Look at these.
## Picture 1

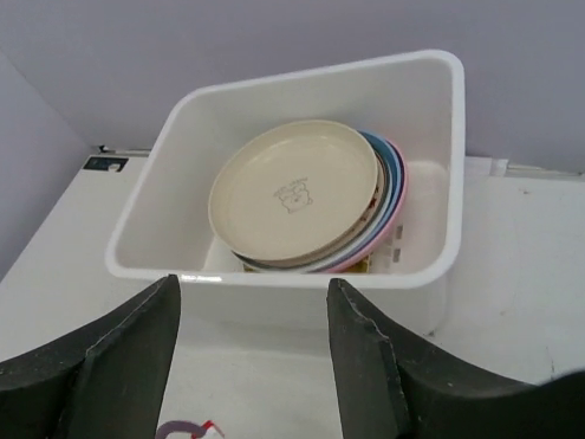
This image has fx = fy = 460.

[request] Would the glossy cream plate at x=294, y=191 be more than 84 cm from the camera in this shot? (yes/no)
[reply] no
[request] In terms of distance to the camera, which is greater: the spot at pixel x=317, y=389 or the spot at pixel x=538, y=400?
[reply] the spot at pixel x=317, y=389
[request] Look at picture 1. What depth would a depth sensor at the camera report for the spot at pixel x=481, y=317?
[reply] 47.4 cm
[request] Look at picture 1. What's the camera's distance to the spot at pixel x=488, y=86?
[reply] 51.6 cm
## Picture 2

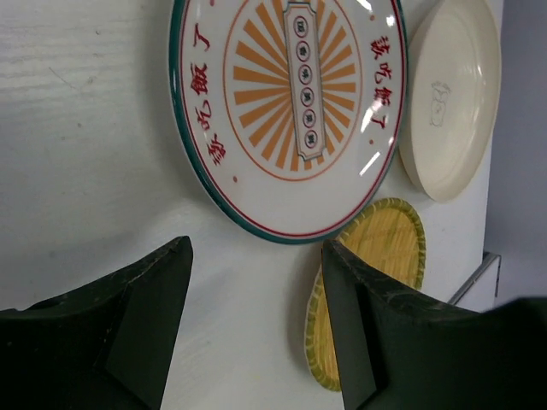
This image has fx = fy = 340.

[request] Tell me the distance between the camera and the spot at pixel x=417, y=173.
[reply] 29.8 cm
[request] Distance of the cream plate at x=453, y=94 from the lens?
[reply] 35.8 cm
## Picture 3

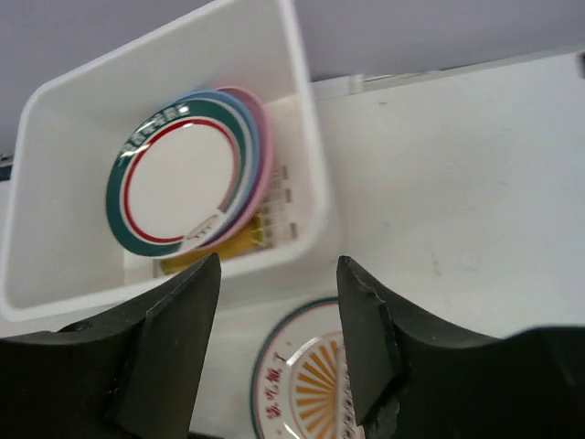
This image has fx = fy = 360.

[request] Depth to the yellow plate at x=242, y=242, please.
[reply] 39.2 cm
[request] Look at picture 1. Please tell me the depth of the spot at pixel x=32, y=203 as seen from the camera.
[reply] 84.9 cm
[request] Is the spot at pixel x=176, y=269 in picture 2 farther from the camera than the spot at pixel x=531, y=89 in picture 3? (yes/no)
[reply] no
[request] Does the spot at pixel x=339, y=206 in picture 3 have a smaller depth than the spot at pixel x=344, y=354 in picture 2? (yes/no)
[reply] no
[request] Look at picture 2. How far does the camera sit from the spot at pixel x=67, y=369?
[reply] 6.3 cm
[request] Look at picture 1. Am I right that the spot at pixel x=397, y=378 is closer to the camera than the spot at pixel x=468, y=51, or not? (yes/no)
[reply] yes
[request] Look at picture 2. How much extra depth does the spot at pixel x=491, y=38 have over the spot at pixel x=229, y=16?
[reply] 18.3 cm
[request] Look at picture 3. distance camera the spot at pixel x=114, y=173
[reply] 44.0 cm
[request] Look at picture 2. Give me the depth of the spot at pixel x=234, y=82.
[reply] 18.4 cm
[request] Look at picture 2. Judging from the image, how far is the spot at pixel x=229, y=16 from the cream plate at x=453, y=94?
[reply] 28.9 cm
